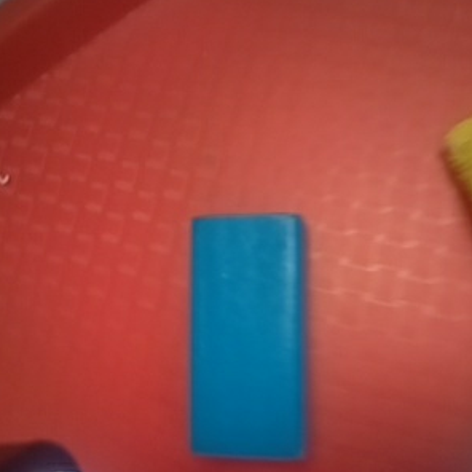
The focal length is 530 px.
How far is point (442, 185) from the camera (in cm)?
14.5
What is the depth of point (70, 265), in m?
0.157
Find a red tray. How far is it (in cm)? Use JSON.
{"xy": [179, 75], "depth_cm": 15.8}
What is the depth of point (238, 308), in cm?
13.6
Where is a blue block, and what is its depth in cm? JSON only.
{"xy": [247, 255], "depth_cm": 13.7}
